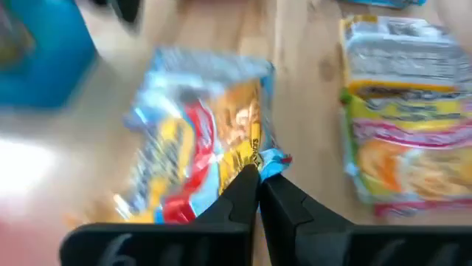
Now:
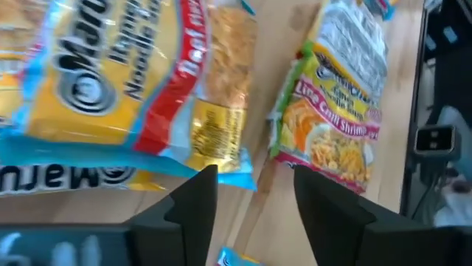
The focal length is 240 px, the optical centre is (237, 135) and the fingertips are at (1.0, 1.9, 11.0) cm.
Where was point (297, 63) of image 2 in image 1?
[345, 111]
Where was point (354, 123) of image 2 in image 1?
[452, 128]
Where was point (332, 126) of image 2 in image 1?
[423, 148]
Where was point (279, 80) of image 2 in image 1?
[337, 132]
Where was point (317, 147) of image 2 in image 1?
[418, 179]
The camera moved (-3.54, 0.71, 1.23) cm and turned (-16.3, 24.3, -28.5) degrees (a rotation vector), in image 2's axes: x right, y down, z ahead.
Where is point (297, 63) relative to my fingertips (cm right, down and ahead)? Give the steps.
Match in image 1: (345, 111)
Lens distortion: small
With the camera's turn undone = (345, 111) rotated by (16.3, -24.3, 28.5) degrees = (257, 75)
Disparity in x = 257 - 297 = -40 px
Pixels from centre = 257 - 237 = 20 px
Depth = (focal length * move right - pixels from centre * move ahead) / disparity = (240 * (-3.54) - 20 * 1.23) / (-40) = (-849.6 - 24.6) / (-40) = -874.2 / (-40) = 21.9 cm
Right of the camera = (x - centre x) * depth / focal length = (297 - 237) * 21.9 / 240 = 5.5 cm
Down from the camera = (y - centre y) * depth / focal length = (63 - 135) * 21.9 / 240 = -6.6 cm
Offset = (right, down, depth) - fingertips = (5.5, -6.6, 21.9) - (1.0, 1.9, 11.0) = (4.5, -8.5, 10.9) cm
Is that point where the fingertips would close? no
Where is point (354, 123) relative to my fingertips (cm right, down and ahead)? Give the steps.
Match in image 1: (452, 128)
Lens distortion: small
With the camera's turn undone = (452, 128) rotated by (16.3, -24.3, 28.5) degrees = (313, 129)
Disparity in x = 313 - 354 = -41 px
Pixels from centre = 313 - 237 = 76 px
Depth = (focal length * move right - pixels from centre * move ahead) / disparity = (240 * (-3.54) - 76 * 1.23) / (-41) = (-849.6 - 93.48) / (-41) = -943.08 / (-41) = 23.0 cm
Right of the camera = (x - centre x) * depth / focal length = (354 - 237) * 23.0 / 240 = 11.2 cm
Down from the camera = (y - centre y) * depth / focal length = (123 - 135) * 23.0 / 240 = -1.1 cm
Offset = (right, down, depth) - fingertips = (11.2, -1.1, 23.0) - (1.0, 1.9, 11.0) = (10.2, -3.0, 12.0) cm
Is that point where the fingertips would close? no
